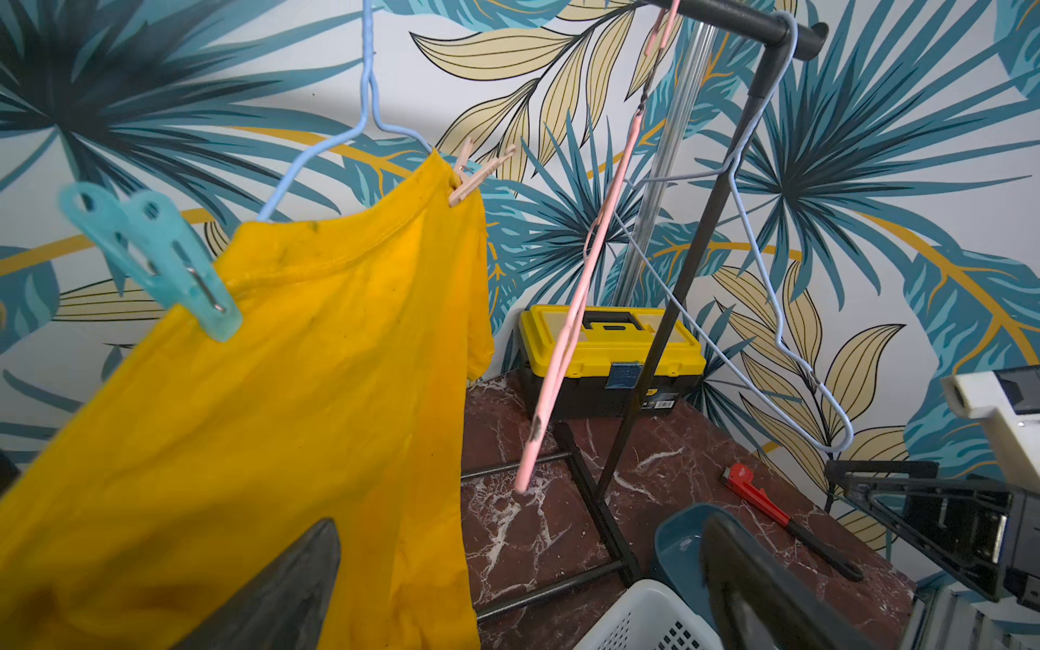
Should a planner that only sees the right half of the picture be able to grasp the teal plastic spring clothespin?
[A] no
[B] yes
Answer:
[A] no
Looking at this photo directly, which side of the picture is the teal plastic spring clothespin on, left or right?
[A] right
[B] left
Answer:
[B] left
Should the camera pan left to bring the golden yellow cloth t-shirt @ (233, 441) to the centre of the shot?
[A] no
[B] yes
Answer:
[B] yes
